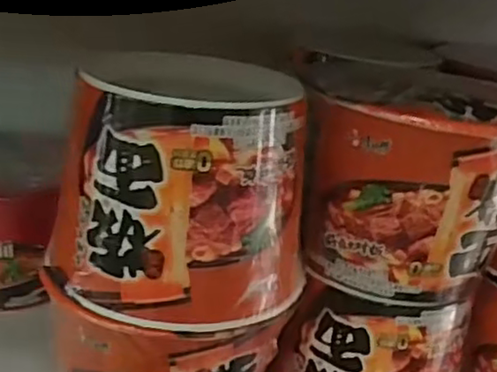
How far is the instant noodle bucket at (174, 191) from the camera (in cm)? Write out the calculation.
Edge pixels: (177, 53), (179, 332)
True size: about 14.3 cm
Size in the image = sqrt((179 - 177)^2 + (332 - 53)^2) = 279 px
Focal length: about 650 px
Distance from the camera = focal length * true size / size in the image = 650 * 14.3 / 279 = 33.3 cm
